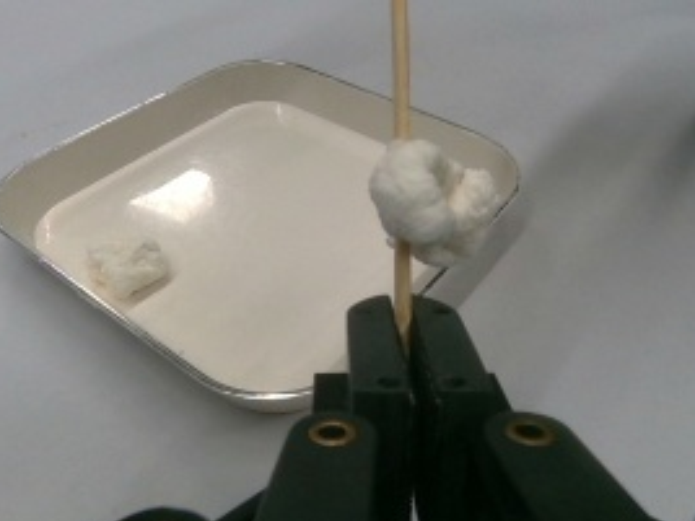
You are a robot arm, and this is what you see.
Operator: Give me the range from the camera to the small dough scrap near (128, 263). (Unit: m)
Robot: I'd estimate 0.178 metres.
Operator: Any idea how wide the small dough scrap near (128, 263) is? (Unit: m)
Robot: Close to 0.025 metres.
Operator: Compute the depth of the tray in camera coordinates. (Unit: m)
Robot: It's roughly 0.232 metres from the lens.
